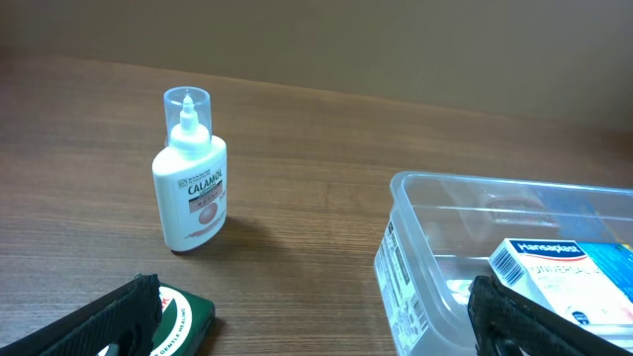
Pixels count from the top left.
If the goal is to get the white Calamol bottle at [190, 163] farther from the photo's vertical midline, should I tap its right or left side?
Options: left | right
right
Where should a highlight box go to cover the container at [456, 214], left or right?
Options: left | right
right
On a centred gripper, which side is a bumper pad against the container at [456, 214] least needed, right or left?
Options: left | right
left
